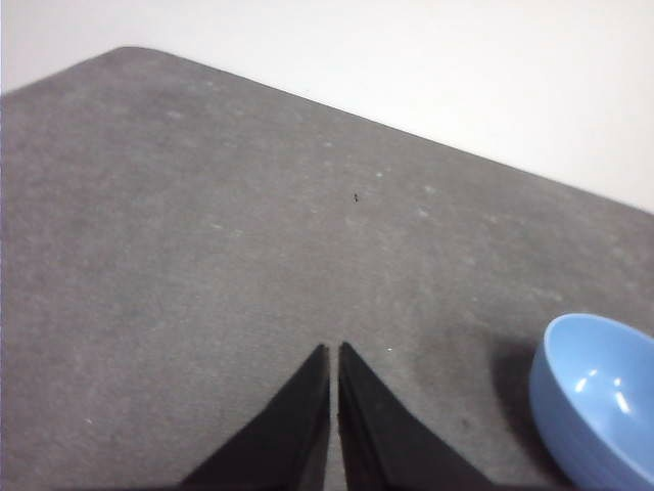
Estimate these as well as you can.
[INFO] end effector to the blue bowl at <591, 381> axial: 6.2 in
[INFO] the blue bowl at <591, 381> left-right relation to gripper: Right
